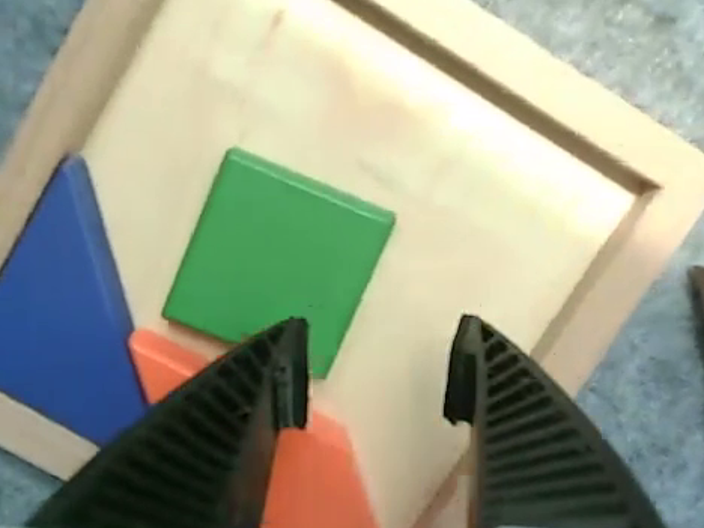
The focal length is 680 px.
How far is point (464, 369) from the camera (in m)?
0.12
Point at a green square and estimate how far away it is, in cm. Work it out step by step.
Pixel: (280, 257)
Opposite edges: (194, 230), (361, 298)
Apparent size = sqrt((361 - 194)**2 + (298 - 230)**2) = 180 px
Physical size ~ 3.5 cm
Distance = focal length * physical size / apparent size = 680 * 3.5 / 180 = 13.2 cm
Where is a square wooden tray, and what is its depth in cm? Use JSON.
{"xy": [458, 42], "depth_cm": 12.6}
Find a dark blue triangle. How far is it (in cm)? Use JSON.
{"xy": [42, 331], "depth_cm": 13.3}
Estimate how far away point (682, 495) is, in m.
0.15
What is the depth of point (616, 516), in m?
0.08
